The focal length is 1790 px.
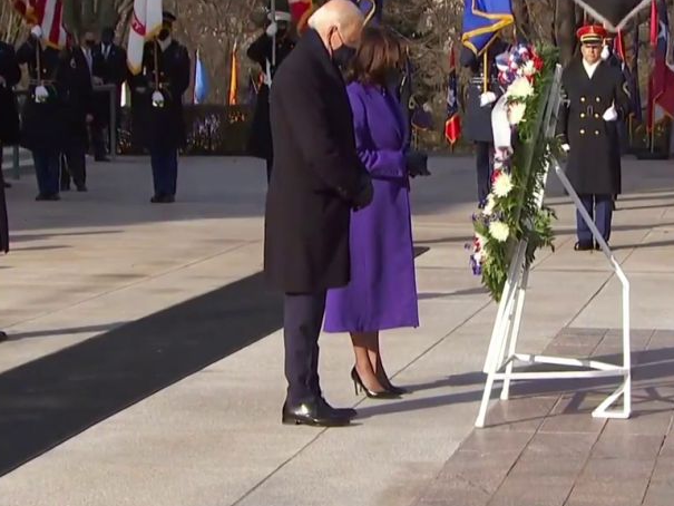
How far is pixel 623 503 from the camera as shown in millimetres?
6522

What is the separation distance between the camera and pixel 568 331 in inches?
419

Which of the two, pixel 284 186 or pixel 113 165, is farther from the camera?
pixel 113 165

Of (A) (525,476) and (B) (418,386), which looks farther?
(B) (418,386)

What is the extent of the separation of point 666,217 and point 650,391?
9.68 metres

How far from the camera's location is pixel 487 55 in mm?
18169

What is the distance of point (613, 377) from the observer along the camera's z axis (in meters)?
9.19

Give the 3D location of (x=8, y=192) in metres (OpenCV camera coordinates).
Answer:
(-3.87, -0.72, 21.29)

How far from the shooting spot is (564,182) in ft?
27.3

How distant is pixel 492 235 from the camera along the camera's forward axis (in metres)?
8.00

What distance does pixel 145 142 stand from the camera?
1952 centimetres

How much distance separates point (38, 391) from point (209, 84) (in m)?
51.2

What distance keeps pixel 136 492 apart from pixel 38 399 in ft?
6.41

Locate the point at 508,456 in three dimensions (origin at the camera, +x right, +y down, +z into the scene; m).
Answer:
(0.71, 0.84, 7.35)

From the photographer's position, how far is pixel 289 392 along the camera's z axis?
8.07m

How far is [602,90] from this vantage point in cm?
1486

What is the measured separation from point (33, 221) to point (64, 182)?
4.02m

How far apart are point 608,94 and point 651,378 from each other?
20.0ft

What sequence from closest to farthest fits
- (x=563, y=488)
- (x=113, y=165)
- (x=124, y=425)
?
(x=563, y=488), (x=124, y=425), (x=113, y=165)

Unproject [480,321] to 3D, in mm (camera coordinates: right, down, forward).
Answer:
(895, 427, 11129)

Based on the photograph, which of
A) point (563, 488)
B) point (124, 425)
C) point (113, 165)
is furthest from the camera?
point (113, 165)

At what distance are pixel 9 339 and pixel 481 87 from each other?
9159mm
